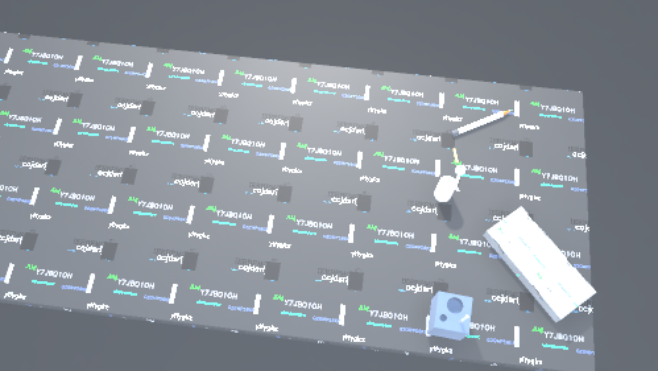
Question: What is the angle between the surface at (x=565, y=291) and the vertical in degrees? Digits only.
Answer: 90

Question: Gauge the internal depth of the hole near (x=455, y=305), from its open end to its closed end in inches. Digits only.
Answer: 0.6

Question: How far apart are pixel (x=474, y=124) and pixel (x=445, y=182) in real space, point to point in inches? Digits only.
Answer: 6.6

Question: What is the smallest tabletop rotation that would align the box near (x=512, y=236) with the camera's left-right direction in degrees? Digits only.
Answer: 55

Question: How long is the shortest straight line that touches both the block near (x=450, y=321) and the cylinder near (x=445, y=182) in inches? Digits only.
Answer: 7.5

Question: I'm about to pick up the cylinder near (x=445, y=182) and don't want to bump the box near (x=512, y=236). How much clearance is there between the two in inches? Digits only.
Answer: 3.6

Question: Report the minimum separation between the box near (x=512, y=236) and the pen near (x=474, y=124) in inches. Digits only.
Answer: 7.4

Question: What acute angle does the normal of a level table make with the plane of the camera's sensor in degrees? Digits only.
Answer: 67

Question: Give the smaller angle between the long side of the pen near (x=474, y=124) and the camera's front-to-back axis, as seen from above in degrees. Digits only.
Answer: 65

